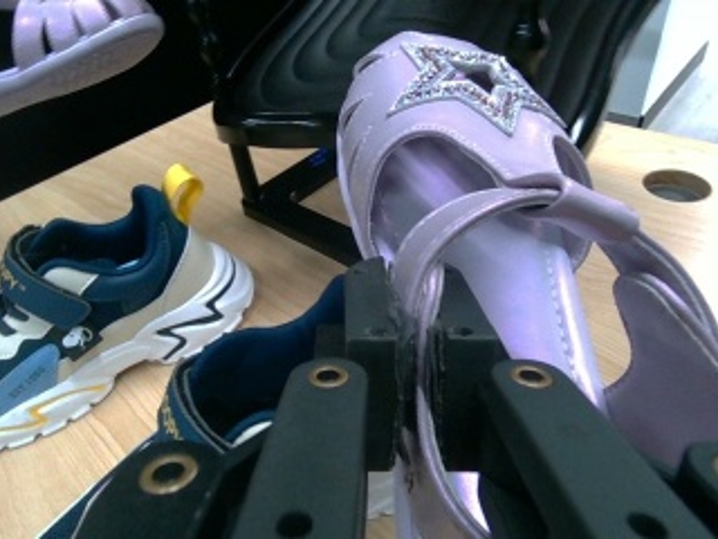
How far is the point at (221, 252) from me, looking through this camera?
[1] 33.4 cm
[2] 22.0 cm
1

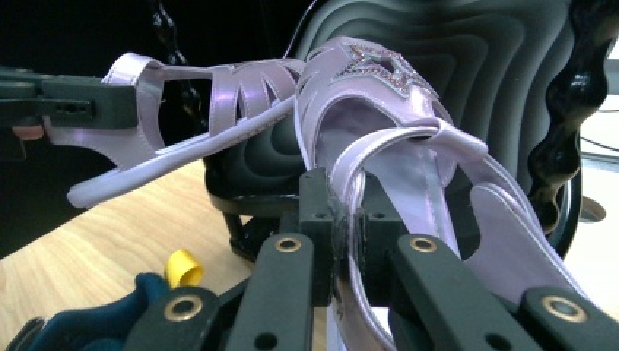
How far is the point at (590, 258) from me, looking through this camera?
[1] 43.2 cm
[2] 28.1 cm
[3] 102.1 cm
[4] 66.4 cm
2

